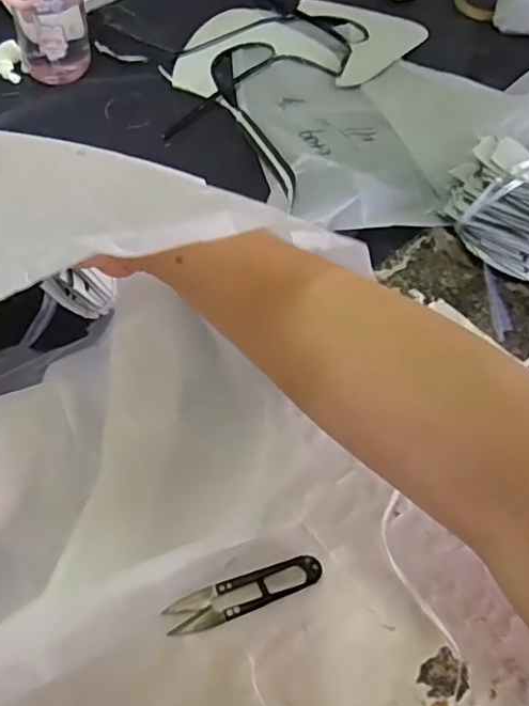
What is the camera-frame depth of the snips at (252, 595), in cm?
38.3
